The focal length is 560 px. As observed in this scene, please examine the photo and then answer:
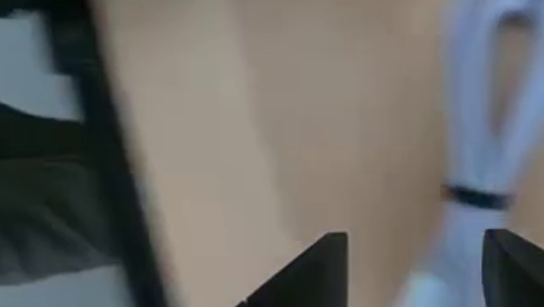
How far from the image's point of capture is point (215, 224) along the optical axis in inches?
6.61

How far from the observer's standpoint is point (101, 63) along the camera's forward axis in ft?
0.61

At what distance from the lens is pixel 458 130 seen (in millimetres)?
131

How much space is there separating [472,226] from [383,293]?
0.03 m

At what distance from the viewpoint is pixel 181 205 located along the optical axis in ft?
0.57

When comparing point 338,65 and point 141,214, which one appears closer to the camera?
point 338,65

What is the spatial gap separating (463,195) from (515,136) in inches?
0.72

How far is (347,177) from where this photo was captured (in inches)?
5.77

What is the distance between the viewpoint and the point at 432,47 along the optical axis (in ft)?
0.44

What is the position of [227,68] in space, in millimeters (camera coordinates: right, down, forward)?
(-12, -24, 162)

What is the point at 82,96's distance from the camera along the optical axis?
18.9 centimetres

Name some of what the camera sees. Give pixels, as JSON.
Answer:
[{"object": "short grey USB cable", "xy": [484, 170]}]

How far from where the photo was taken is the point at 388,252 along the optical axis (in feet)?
0.47

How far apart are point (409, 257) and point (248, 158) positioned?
5.3 cm

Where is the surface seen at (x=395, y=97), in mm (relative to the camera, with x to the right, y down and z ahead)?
(32, -14, 139)

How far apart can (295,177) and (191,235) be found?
39 millimetres

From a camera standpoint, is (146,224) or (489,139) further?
(146,224)

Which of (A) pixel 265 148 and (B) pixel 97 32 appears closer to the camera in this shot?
(A) pixel 265 148
